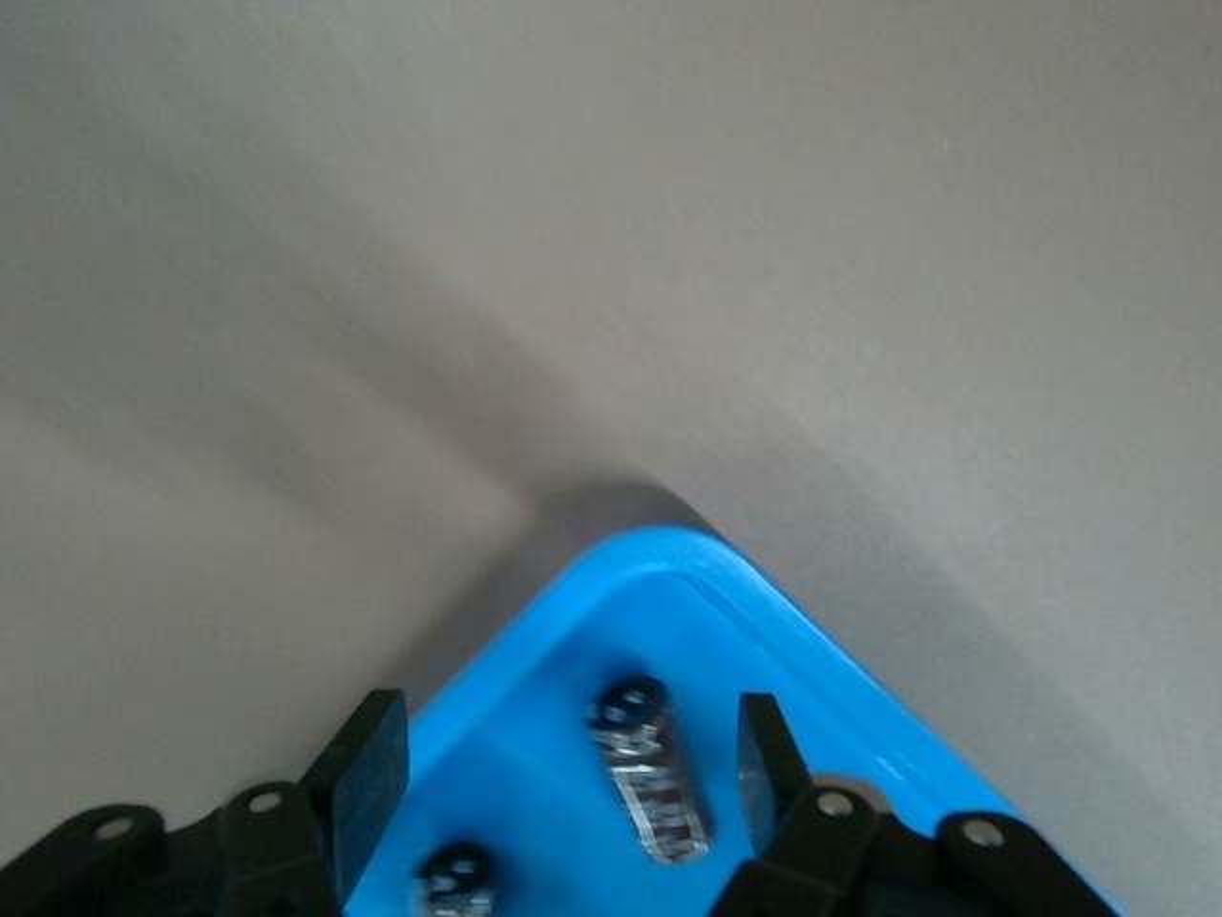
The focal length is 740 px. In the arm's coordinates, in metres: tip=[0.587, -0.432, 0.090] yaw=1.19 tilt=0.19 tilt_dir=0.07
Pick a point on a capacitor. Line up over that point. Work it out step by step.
Capacitor: pixel (634, 726)
Going straight down, the gripper lands at: (565, 619)
Gap right in the picture: about 0.022 m
Gap up in the picture: about -0.045 m
Picture right, in the arm's axes = (cos(yaw), sin(yaw)) = (cos(1.19), sin(1.19)) = (0.372, 0.928)
Picture up, in the arm's axes = (-sin(yaw), cos(yaw)) = (-0.928, 0.372)
Move = gap right * picture right + gap up * picture up = 0.022 * (0.372, 0.928) + (-0.045) * (-0.928, 0.372) = (0.050, 0.004) m
Target = tip + move = (0.587, -0.432) + (0.050, 0.004) = (0.637, -0.428) m
Distance to move = sqrt(0.050^2 + 0.004^2) = 0.050 m
Lined up to begin with (within 0.02 m)? 0.050 >= 0.02, so no
